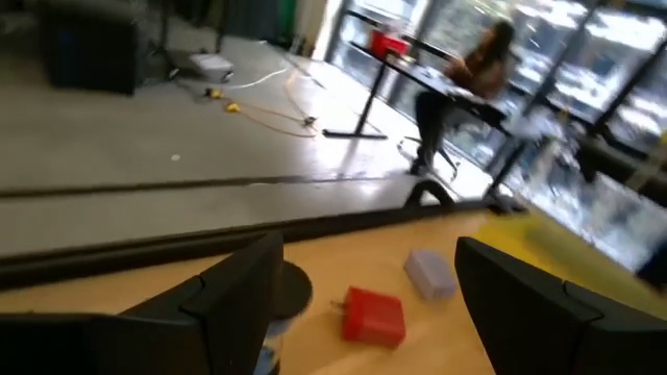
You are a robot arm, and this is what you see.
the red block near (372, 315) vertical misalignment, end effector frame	Down by 16.2 cm
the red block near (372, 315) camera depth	31.5 cm
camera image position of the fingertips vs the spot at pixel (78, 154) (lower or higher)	Lower
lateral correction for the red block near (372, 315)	Right
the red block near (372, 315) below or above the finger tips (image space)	Below
